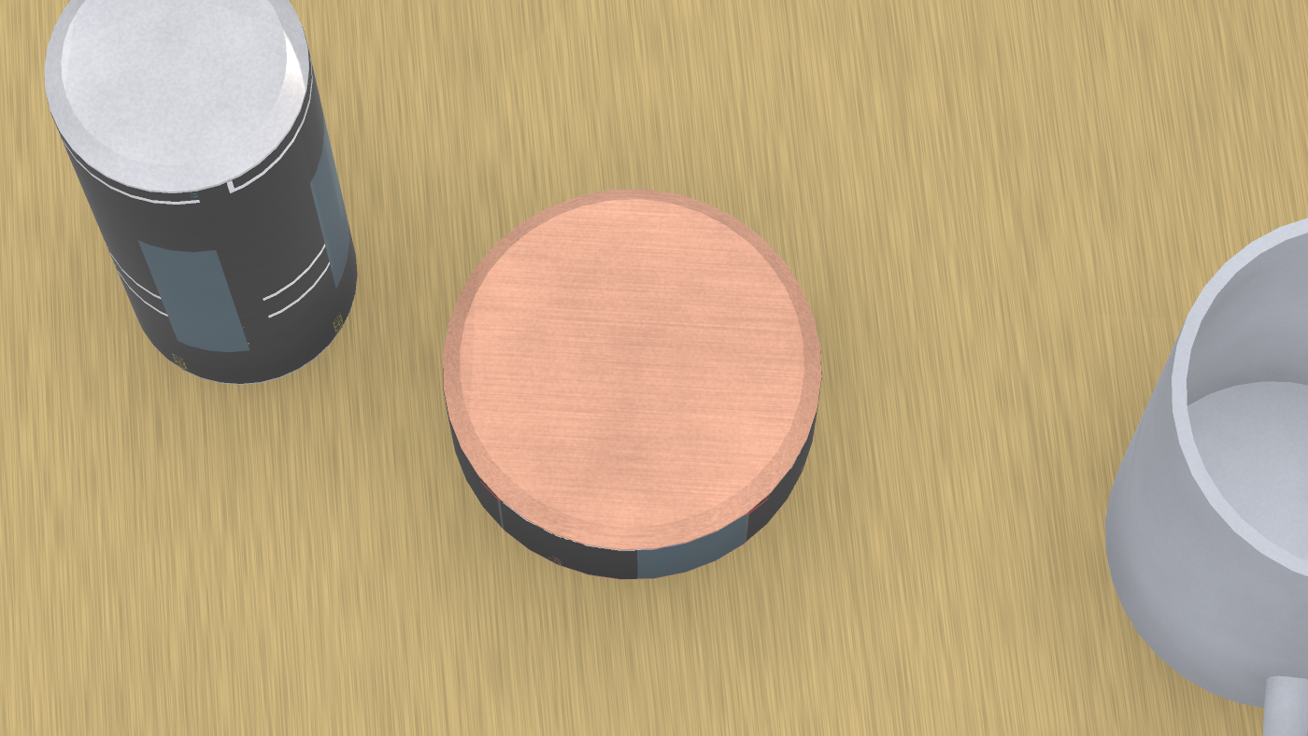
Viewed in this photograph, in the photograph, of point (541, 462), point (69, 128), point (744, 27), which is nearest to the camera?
point (69, 128)

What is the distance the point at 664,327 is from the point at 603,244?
0.024 metres

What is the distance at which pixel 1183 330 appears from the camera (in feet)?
2.363

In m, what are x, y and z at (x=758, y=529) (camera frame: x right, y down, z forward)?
(0.024, 0.037, 0.812)

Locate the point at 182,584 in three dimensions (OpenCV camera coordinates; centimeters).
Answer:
(-10.8, 4.9, 81.5)

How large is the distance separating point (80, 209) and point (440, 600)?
0.129 meters

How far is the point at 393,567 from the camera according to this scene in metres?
0.817

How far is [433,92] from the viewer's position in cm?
85.3

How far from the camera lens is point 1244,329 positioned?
78.1cm

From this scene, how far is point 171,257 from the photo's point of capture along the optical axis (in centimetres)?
74.4

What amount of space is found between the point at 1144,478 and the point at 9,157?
0.283 meters

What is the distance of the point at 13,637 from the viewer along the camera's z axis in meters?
0.811

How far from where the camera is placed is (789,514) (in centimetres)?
82.1

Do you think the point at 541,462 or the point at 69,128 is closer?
the point at 69,128

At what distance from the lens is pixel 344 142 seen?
0.849 m

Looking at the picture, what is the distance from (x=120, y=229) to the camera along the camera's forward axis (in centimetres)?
74.0

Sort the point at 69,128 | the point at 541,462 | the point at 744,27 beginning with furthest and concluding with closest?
the point at 744,27 → the point at 541,462 → the point at 69,128

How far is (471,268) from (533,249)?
0.039 meters

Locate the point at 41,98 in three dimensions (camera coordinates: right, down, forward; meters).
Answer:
(-0.146, -0.064, 0.852)

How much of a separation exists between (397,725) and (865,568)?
0.113 meters

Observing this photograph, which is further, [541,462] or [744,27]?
[744,27]

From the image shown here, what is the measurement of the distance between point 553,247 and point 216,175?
0.117 meters
